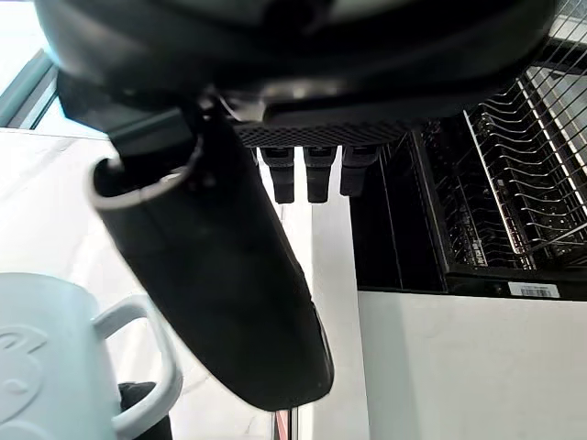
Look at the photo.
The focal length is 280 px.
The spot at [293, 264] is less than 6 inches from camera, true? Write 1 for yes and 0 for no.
1
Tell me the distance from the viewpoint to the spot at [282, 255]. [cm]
approx. 6.3 centimeters
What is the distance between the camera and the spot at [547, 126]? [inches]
approx. 16.9 inches
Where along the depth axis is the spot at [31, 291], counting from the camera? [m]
approx. 0.119 meters
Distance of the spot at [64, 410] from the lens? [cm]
approx. 10.3 centimeters
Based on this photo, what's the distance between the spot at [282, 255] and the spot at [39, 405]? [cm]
approx. 11.4 centimeters
